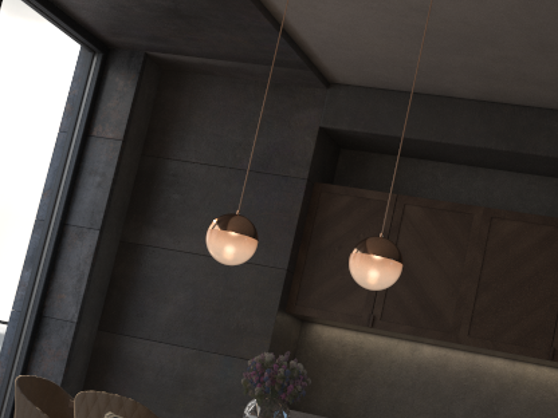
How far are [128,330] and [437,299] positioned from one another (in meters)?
2.02

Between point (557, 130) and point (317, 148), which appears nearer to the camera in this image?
point (557, 130)

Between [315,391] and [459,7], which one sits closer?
[459,7]

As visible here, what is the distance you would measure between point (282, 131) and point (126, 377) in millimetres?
1865

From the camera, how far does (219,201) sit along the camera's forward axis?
7717mm

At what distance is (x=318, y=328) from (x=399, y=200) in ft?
3.41

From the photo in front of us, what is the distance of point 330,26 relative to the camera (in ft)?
21.7

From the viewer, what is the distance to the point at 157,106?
8040 millimetres

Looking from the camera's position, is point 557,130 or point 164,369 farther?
point 164,369

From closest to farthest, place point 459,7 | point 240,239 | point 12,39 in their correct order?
point 240,239
point 459,7
point 12,39

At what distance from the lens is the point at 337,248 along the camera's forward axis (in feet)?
24.7

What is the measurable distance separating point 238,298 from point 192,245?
19.0 inches

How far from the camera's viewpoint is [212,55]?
7521 mm

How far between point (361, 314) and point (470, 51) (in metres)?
1.84

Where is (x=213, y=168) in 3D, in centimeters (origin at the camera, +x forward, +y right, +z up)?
(779, -42, 26)

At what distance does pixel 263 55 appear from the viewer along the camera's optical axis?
23.9ft

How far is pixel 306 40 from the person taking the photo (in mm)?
6968

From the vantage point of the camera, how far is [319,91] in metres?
7.67

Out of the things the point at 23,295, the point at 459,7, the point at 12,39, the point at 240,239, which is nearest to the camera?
the point at 240,239

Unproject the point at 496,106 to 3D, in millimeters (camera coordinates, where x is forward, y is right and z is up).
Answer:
(7251, 1345, 632)

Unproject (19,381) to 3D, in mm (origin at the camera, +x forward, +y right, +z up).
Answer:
(5464, -1178, -787)

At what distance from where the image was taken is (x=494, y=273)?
7.14 metres

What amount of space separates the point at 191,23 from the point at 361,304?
6.58ft
